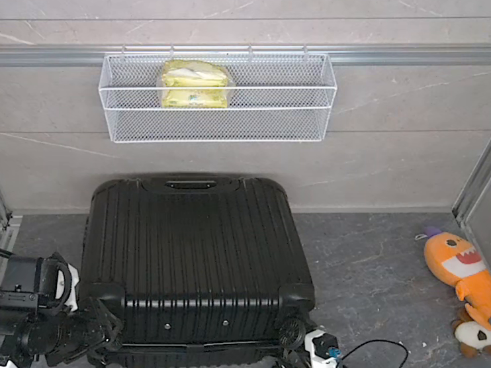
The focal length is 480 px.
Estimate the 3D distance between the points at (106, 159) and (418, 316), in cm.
79.2
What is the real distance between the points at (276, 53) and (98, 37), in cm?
33.8
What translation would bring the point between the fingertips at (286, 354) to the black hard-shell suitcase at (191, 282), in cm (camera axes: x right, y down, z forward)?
-16.9, -13.5, -8.6
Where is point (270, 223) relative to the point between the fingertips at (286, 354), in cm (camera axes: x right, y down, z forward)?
-2.5, -23.9, 3.2
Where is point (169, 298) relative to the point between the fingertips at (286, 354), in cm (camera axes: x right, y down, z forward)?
-20.3, -11.1, -10.9
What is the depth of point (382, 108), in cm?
104.4
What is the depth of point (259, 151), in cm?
112.8
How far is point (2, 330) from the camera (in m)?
0.500
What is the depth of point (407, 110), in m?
1.048
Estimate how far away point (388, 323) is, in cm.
103.2
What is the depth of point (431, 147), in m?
1.123
